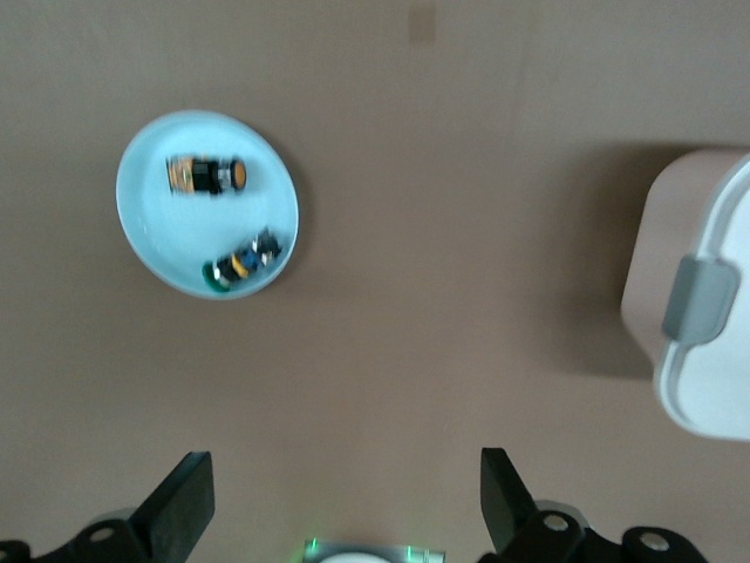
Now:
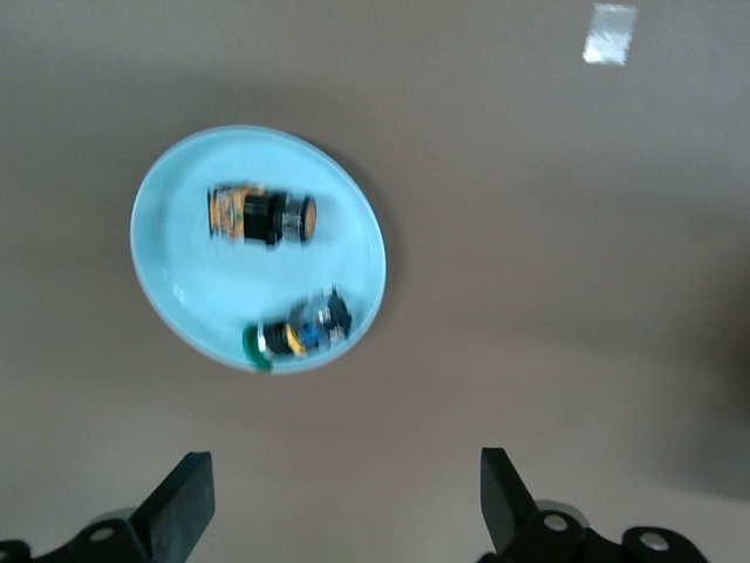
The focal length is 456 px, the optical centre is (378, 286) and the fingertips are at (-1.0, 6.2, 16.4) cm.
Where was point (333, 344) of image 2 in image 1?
[267, 266]
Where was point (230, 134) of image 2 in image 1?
[179, 120]
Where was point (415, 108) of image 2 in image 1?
[305, 90]
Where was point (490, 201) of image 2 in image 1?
[366, 151]
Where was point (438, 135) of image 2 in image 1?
[323, 107]
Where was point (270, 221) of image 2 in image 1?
[210, 177]
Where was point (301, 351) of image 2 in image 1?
[244, 273]
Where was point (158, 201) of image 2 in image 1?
[135, 175]
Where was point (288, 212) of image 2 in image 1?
[222, 169]
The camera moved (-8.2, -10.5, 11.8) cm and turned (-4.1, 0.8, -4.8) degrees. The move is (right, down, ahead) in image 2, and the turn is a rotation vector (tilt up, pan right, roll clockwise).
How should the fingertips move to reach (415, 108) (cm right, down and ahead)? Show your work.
Same point in image 1: (305, 90)
Lens distortion: small
With the camera's turn undone = (305, 90) rotated by (4.1, -0.8, 4.8) degrees = (314, 44)
Parallax in x = 314 - 415 = -101 px
Pixels from centre = 314 - 378 = -64 px
Depth = (focal length * move right - pixels from centre * move ahead) / parallax = (456 * (-8.2) - (-64) * 11.8) / (-101) = (-3739.2 - (-755.2)) / (-101) = -2984 / (-101) = 29.5 cm
Right of the camera = (x - centre x) * depth / focal length = (415 - 378) * 29.5 / 456 = 2.4 cm
Down from the camera = (y - centre y) * depth / focal length = (108 - 286) * 29.5 / 456 = -11.5 cm
Offset = (right, down, depth) - fingertips = (2.4, -11.5, 29.5) - (-1.0, 6.2, 16.4) = (3.4, -17.7, 13.1) cm
Between the fingers? no
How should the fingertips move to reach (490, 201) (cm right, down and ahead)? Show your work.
Same point in image 1: (366, 151)
Lens distortion: small
With the camera's turn undone = (366, 151) rotated by (4.1, -0.8, 4.8) degrees = (372, 114)
Parallax in x = 372 - 490 = -118 px
Pixels from centre = 372 - 378 = -6 px
Depth = (focal length * move right - pixels from centre * move ahead) / parallax = (456 * (-8.2) - (-6) * 11.8) / (-118) = (-3739.2 - (-70.8)) / (-118) = -3668.4 / (-118) = 31.1 cm
Right of the camera = (x - centre x) * depth / focal length = (490 - 378) * 31.1 / 456 = 7.6 cm
Down from the camera = (y - centre y) * depth / focal length = (201 - 286) * 31.1 / 456 = -5.8 cm
Offset = (right, down, depth) - fingertips = (7.6, -5.8, 31.1) - (-1.0, 6.2, 16.4) = (8.6, -12.0, 14.7) cm
Between the fingers? no
